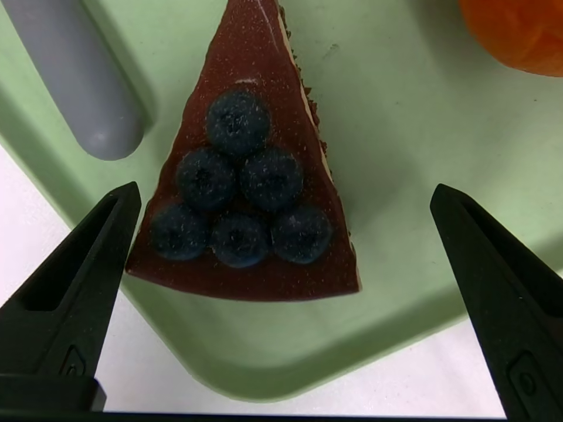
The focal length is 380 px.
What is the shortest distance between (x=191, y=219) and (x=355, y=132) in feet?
0.23

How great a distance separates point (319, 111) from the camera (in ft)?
0.46

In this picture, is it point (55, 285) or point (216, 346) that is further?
point (216, 346)

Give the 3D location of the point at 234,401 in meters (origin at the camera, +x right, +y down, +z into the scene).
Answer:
(-0.022, 0.089, 0.175)

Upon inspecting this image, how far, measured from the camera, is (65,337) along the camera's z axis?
0.07m

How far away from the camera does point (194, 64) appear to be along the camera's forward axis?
0.440 ft

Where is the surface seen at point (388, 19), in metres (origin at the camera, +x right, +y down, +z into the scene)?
(0.036, -0.064, 0.132)

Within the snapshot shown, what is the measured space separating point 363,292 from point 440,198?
5.4 centimetres

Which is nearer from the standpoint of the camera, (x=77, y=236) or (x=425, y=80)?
(x=77, y=236)

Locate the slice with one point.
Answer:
[248,193]

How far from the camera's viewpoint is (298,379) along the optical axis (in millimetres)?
167

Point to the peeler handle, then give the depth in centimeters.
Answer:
(78, 77), 11.8 centimeters

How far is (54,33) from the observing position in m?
0.12

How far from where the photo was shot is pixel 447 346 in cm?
16.9

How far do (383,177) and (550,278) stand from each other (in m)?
0.07

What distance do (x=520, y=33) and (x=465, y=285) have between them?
6.5cm

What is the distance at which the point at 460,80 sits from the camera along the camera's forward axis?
0.14 metres

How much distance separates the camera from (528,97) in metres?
0.14

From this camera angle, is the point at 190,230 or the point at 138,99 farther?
the point at 138,99
